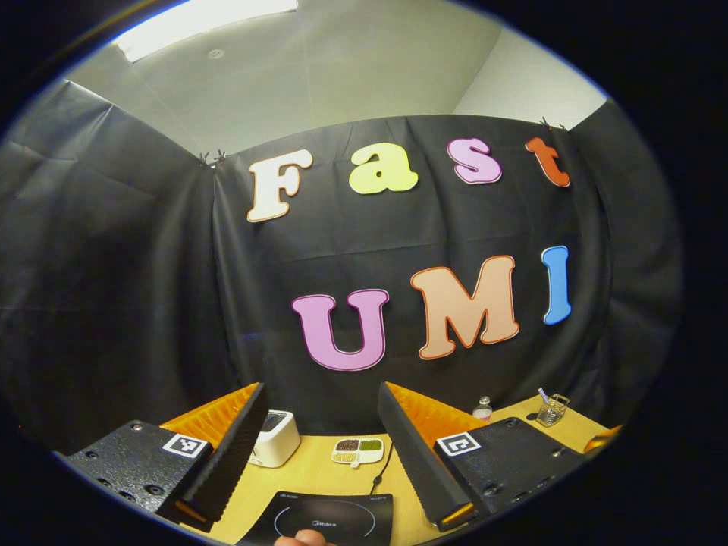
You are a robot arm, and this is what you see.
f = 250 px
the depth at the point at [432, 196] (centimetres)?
76.1
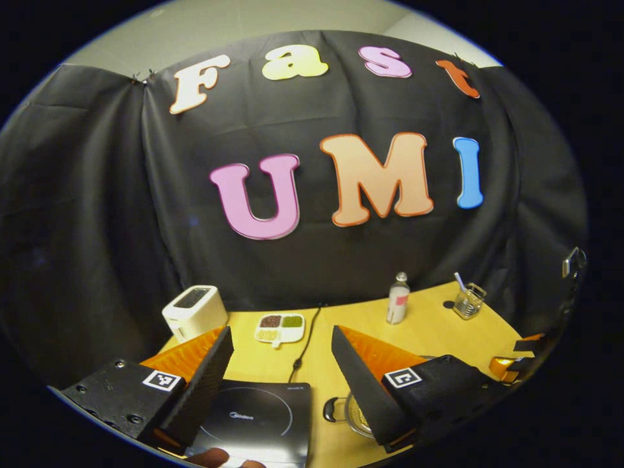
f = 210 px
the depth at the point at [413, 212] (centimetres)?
59.9
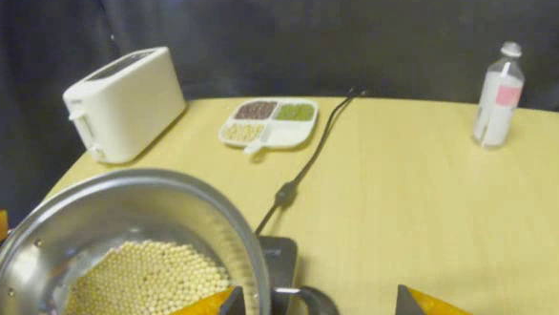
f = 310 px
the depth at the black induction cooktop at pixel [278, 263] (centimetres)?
25.6
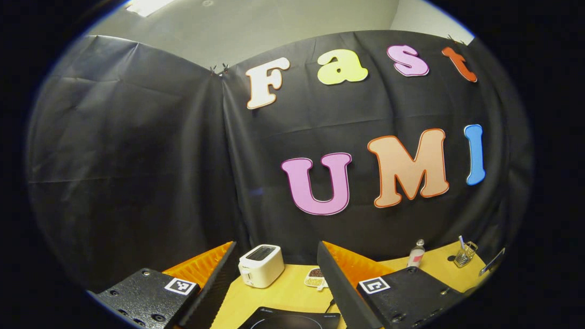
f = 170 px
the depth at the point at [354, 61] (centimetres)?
65.0
